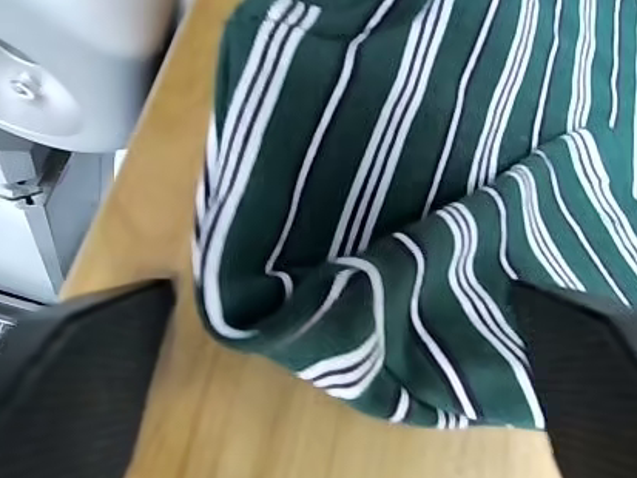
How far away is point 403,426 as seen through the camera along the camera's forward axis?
124mm

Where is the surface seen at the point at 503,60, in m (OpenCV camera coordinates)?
(0.069, -0.066, 0.181)

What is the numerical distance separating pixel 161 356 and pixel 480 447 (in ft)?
0.30

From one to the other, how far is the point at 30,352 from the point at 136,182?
0.06m

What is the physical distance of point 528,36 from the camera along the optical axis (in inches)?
7.52

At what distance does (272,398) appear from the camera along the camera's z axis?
111 millimetres

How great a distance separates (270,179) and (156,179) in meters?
0.03

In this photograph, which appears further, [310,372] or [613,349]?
[310,372]

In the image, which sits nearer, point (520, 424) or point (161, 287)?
point (161, 287)

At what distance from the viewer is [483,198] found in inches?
6.06

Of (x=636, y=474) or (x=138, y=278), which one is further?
(x=138, y=278)

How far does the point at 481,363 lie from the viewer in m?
0.13

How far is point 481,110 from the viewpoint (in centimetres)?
16.8

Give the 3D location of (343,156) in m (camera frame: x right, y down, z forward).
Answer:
(0.007, -0.023, 0.135)

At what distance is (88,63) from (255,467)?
0.464ft

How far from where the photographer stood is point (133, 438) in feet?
0.29

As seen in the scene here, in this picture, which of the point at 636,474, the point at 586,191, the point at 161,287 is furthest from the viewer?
the point at 586,191

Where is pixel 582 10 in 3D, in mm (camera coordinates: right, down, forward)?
(116, -101, 216)

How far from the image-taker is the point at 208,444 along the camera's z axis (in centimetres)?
10.2

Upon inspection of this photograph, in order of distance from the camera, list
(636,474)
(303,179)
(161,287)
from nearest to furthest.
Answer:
(636,474) → (161,287) → (303,179)

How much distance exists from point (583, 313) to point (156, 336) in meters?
0.07

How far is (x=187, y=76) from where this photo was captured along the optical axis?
0.13 meters

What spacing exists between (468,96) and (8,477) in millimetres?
163
